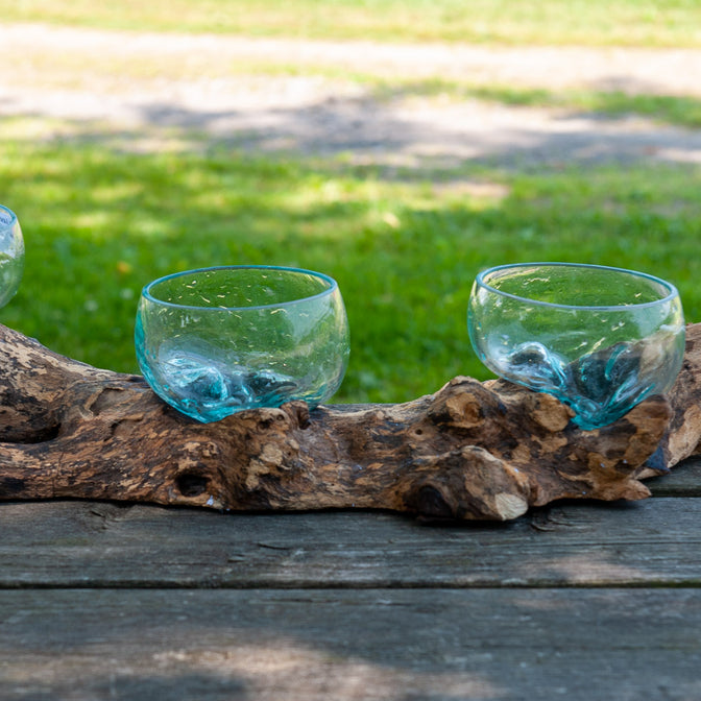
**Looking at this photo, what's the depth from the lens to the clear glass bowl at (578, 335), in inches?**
33.5 inches

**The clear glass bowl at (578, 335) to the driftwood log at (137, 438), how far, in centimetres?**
23.8 centimetres

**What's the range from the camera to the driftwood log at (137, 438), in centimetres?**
87.4 centimetres

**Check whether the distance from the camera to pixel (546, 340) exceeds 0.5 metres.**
yep

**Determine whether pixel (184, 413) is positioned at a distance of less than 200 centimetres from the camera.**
yep

